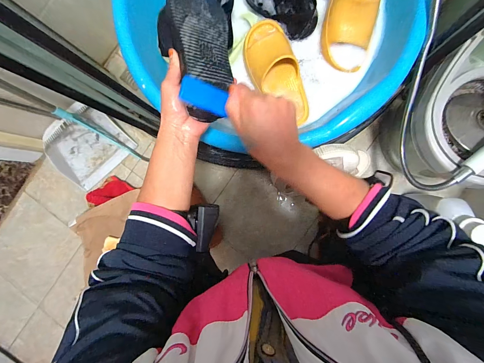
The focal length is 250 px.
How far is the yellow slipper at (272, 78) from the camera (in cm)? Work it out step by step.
Opposite edges: (256, 22), (299, 126)
Physical size across the line of sight ≈ 24.0 cm
Size in pixels = √((299 − 256)² + (126 − 22)²) = 113 px
Depth = focal length × physical size ÷ size in pixels = 250 × 24.0 ÷ 113 = 53.1 cm
